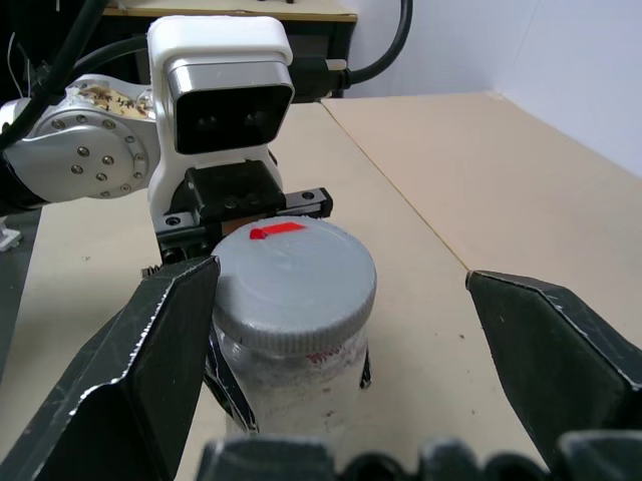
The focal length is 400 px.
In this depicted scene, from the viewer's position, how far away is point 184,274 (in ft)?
0.256

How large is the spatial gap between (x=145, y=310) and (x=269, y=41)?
97mm

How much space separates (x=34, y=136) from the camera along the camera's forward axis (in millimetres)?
194

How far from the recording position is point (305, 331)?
9.5cm

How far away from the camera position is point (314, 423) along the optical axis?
122 mm

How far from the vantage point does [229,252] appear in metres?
0.118

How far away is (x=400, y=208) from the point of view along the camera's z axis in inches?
18.02

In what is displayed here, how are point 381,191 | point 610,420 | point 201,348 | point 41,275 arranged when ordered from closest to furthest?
point 610,420 → point 201,348 → point 41,275 → point 381,191

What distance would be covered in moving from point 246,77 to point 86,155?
5.01 inches

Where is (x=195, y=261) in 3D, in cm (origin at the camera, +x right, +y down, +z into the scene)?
(-2.7, 0.5, 8.9)

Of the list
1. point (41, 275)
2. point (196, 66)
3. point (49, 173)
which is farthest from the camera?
point (41, 275)

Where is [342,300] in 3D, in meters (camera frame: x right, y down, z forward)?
(0.007, 0.016, 0.103)

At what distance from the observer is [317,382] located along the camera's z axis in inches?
4.20

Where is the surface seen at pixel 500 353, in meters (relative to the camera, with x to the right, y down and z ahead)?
(0.041, 0.025, 0.088)

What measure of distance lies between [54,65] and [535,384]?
0.167 metres

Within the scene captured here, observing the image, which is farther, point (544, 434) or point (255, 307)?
point (255, 307)

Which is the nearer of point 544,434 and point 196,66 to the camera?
point 544,434

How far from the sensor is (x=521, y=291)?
7.9cm

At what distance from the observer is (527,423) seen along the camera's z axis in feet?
0.253

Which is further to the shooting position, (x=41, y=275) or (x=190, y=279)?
(x=41, y=275)

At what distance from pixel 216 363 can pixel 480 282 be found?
82mm

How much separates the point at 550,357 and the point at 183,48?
122 millimetres

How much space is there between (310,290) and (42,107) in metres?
0.131
